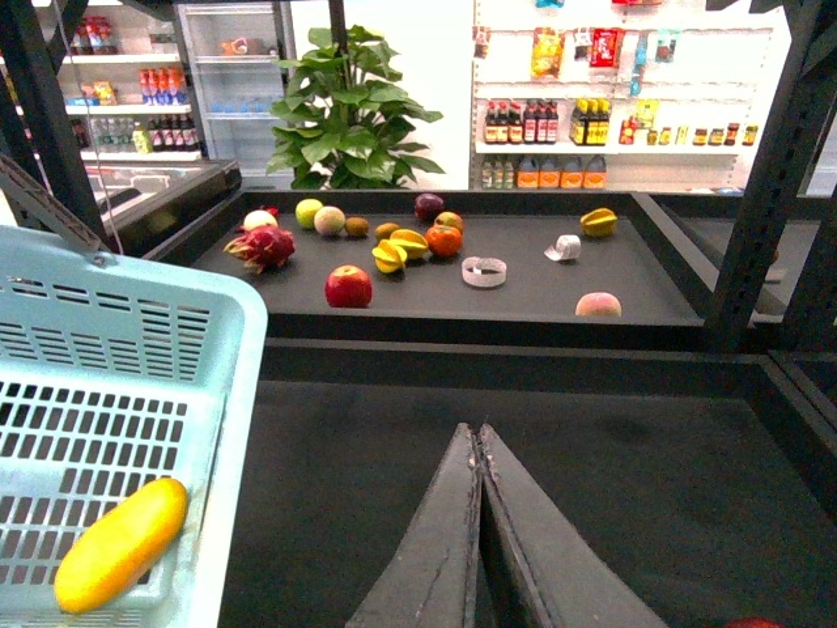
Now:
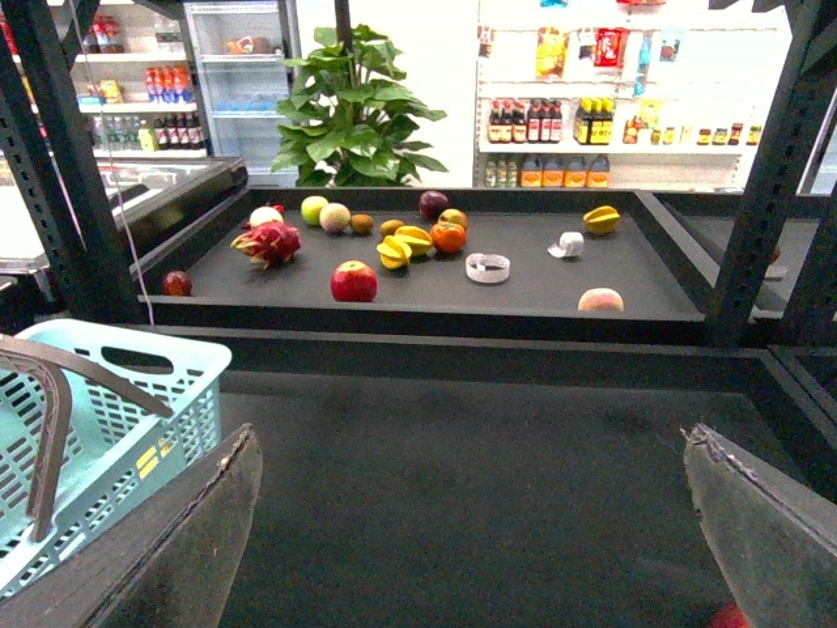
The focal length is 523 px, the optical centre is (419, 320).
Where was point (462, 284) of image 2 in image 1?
[458, 288]
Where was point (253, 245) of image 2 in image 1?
[246, 249]
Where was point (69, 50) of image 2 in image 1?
[55, 51]
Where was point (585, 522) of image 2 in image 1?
[584, 534]
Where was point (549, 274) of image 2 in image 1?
[547, 277]
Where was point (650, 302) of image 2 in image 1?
[648, 307]
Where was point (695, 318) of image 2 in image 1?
[694, 323]
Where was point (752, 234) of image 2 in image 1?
[751, 239]
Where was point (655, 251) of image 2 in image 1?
[653, 254]
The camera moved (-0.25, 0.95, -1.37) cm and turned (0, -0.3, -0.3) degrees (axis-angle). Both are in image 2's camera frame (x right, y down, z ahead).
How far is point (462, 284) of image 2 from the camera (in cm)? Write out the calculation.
Same point in image 1: (458, 288)
Lens distortion: small
With the camera's turn undone = (458, 288) rotated by (0, 0.3, 0.3) degrees = (461, 288)
Parallax in y = 288 − 284 = 4 px, too small to triangulate
Depth by eye ≈ 113.2 cm
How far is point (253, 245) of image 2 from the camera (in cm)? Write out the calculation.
Same point in image 1: (246, 249)
Lens distortion: small
With the camera's turn undone = (246, 249) rotated by (0, 0.3, 0.3) degrees = (249, 248)
Parallax in x = 249 − 253 = -4 px, too small to triangulate
Depth by eye ≈ 119.4 cm
